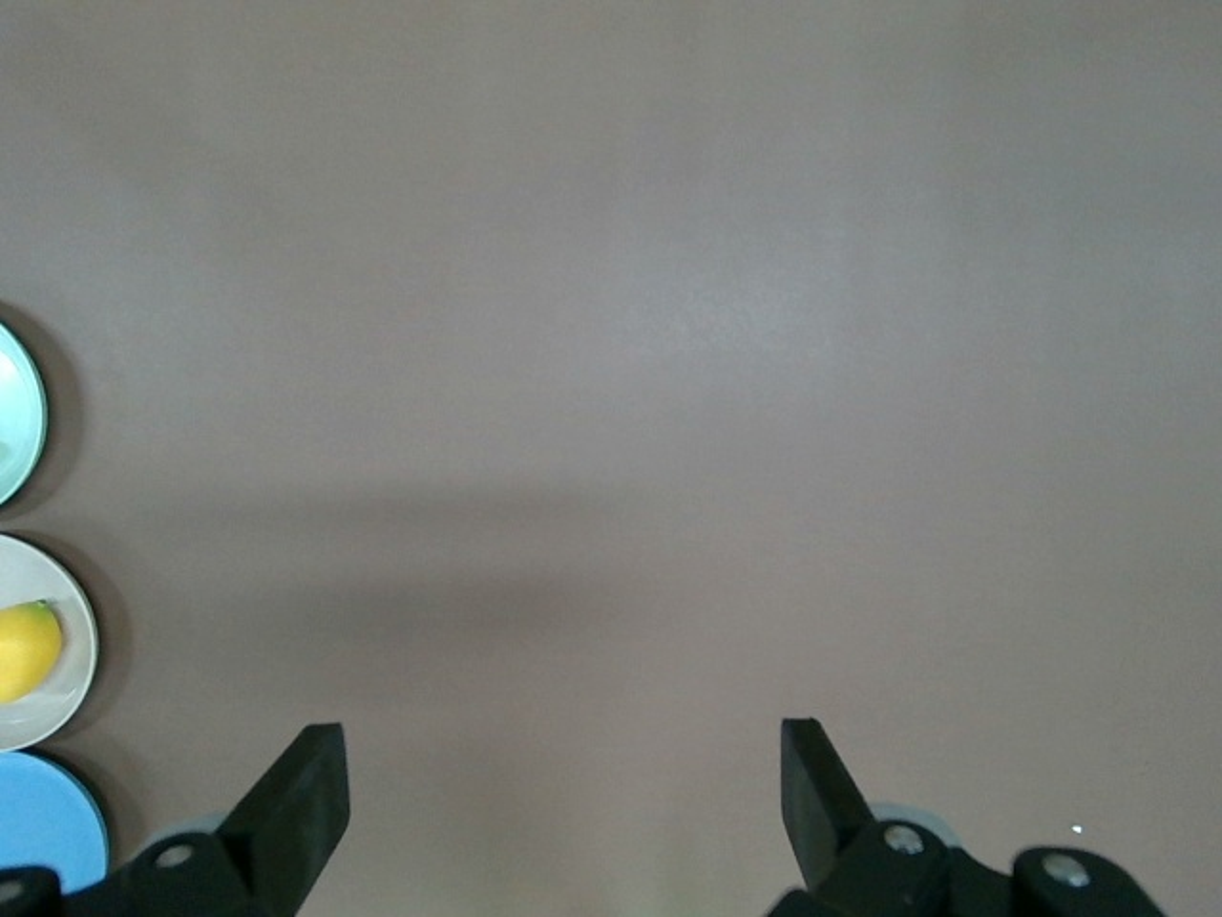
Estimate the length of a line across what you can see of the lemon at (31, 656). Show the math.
True size ~ 7.1 cm
Opposite edges: (31, 602), (31, 690)
Size in pixels = 690 - 602 = 88 px
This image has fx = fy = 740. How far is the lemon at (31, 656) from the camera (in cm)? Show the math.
Distance from the camera = focal length * true size / size in pixels = 740 * 7.1 / 88 = 59.7 cm
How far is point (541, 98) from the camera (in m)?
0.599
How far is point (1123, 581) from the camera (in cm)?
63.9
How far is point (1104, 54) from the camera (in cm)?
59.1
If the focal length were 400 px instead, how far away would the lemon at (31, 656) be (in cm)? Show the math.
Distance from the camera = focal length * true size / size in pixels = 400 * 7.1 / 88 = 32.3 cm
